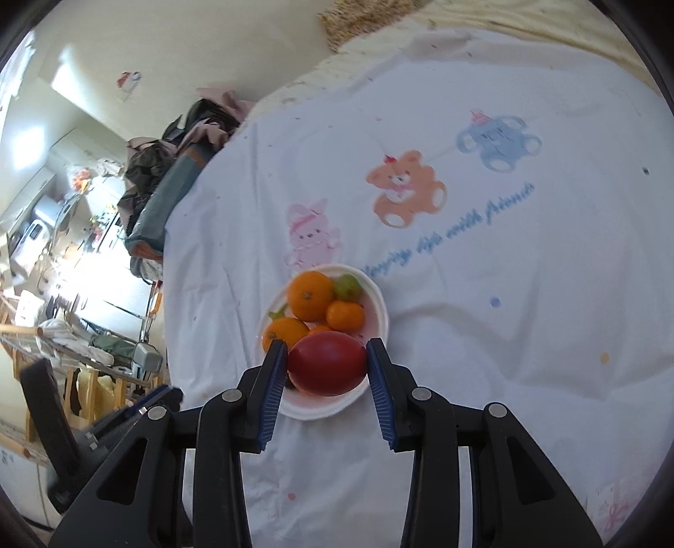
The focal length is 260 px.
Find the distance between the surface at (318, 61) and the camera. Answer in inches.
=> 42.8 inches
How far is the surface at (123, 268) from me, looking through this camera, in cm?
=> 206.3 centimetres
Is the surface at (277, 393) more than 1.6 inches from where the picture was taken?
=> Yes
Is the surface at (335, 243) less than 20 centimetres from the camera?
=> No
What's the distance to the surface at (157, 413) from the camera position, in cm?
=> 6.2 centimetres
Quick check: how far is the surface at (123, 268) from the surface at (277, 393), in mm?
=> 2857 millimetres
